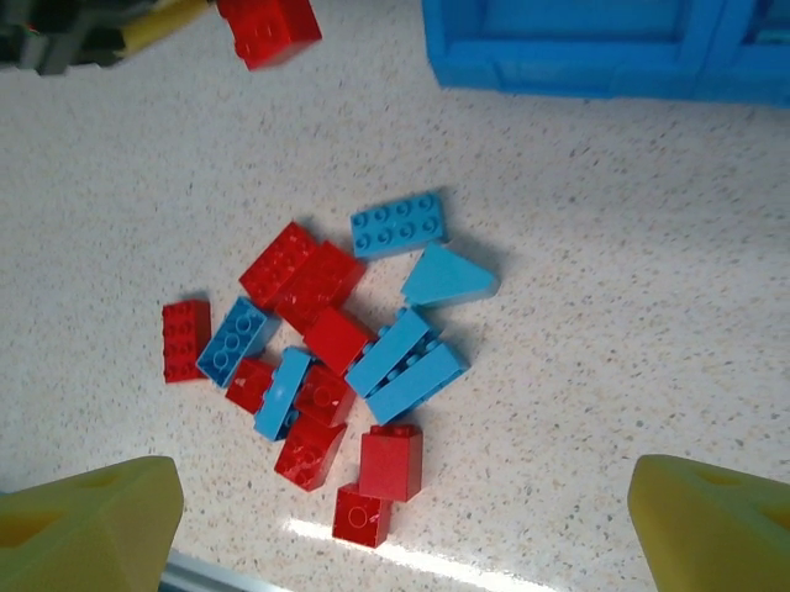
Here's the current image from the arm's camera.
**Question:** left or right for the light blue lego located at (x=275, y=418)
**Answer:** Left.

**Question:** Looking at this frame, how far are the fingertips from the small light blue plastic brick located at (x=245, y=332)? [cm]
**Answer:** 28.6 cm.

**Question:** How far does the arm still need to advance before the fingertips are even with the light blue lego located at (x=275, y=418)? [cm]
**Answer:** 18.8 cm.

